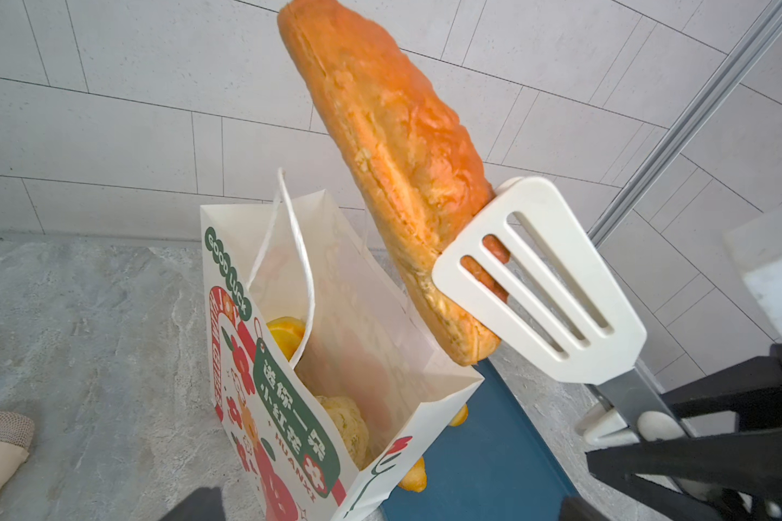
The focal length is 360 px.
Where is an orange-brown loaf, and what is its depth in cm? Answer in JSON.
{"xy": [404, 142], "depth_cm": 12.2}
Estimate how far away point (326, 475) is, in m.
0.22
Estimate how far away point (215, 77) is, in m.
0.47
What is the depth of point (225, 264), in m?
0.26
